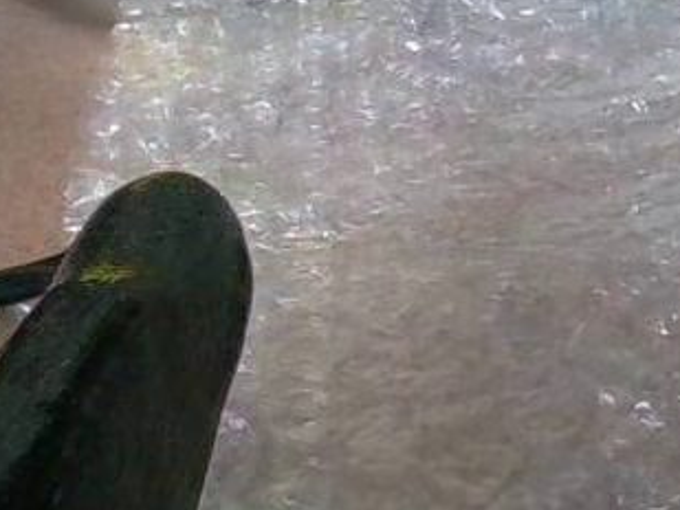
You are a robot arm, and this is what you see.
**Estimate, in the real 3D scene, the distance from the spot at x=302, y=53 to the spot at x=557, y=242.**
approximately 8.6 cm

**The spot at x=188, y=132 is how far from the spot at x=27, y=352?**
approximately 11.2 cm

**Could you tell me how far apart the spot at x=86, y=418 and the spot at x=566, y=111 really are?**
approximately 12.5 cm

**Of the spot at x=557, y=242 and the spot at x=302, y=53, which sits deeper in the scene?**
the spot at x=302, y=53

